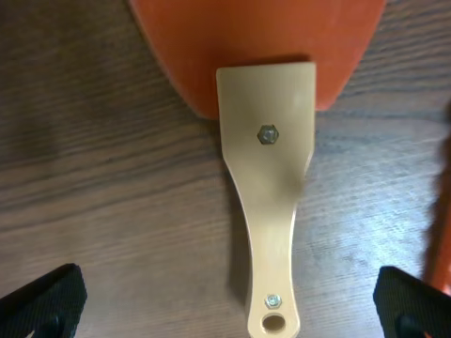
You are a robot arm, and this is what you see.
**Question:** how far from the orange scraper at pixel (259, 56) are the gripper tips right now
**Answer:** approx. 76 mm

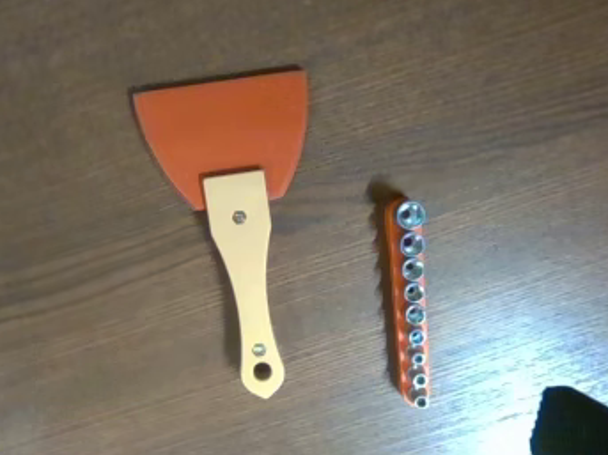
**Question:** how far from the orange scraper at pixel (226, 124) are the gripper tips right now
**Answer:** approx. 243 mm

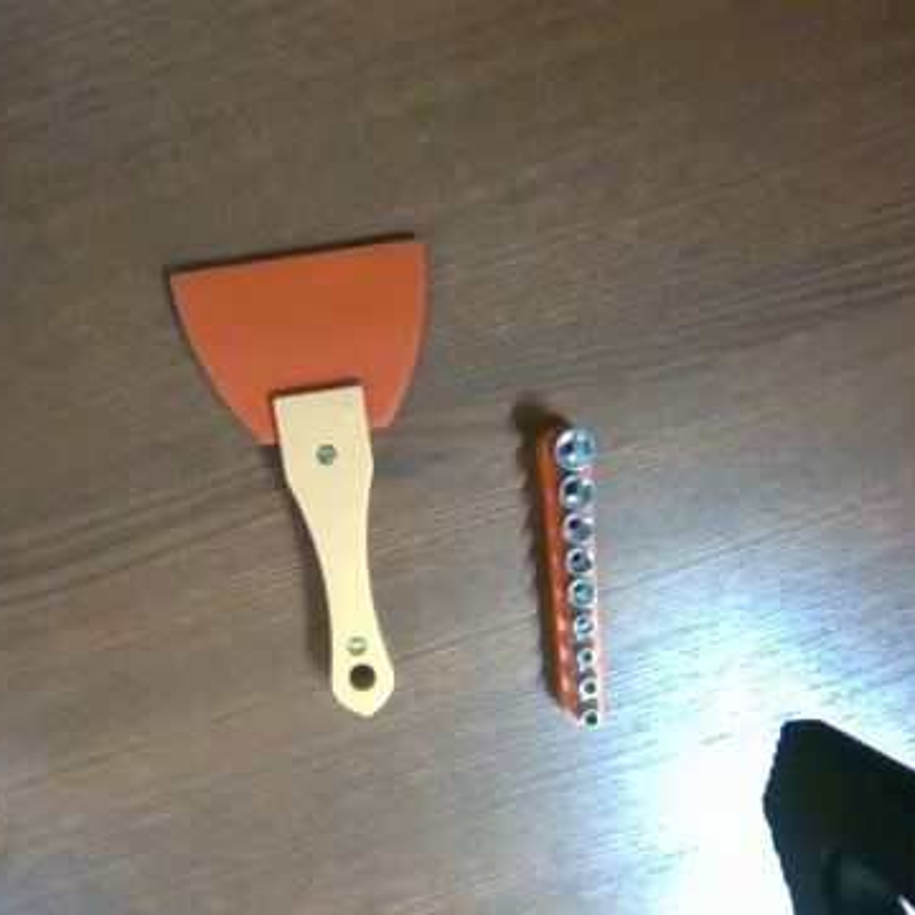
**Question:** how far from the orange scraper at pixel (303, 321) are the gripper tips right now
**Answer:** approx. 242 mm

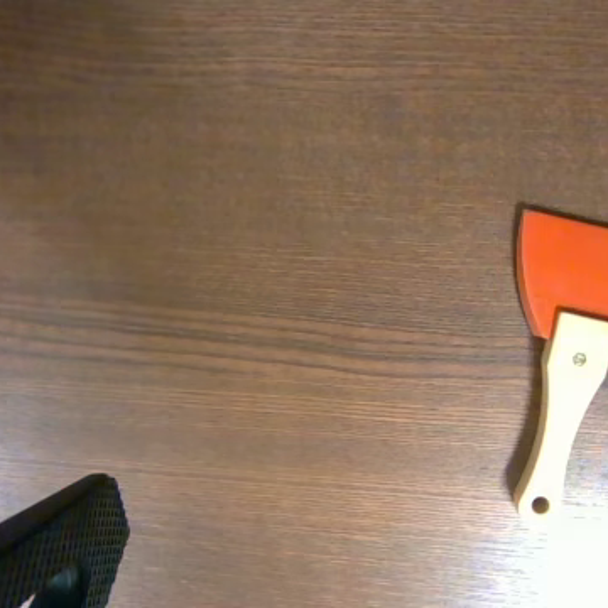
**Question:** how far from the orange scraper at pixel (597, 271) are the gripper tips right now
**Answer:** approx. 260 mm

